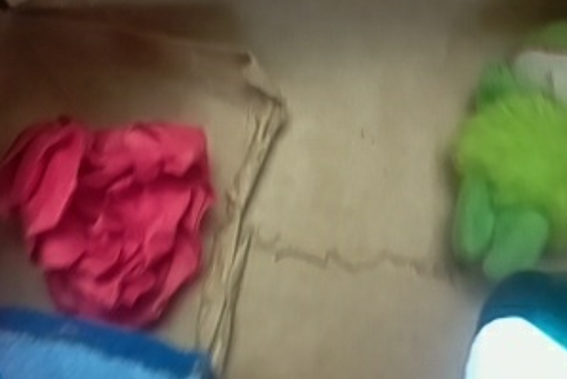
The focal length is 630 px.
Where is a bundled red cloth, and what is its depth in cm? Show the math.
Location: (111, 212)
Edge pixels: (96, 319), (103, 129)
Size in the image = √((103 − 96)² + (319 − 129)²) = 190 px
Actual size ≈ 4.9 cm
Depth = focal length × actual size / size in the image = 630 × 4.9 / 190 = 16.2 cm
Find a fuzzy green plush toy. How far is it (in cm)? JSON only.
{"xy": [541, 153], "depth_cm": 15.9}
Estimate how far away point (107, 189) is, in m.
0.165
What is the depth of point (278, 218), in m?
0.190
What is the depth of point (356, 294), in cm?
18.4
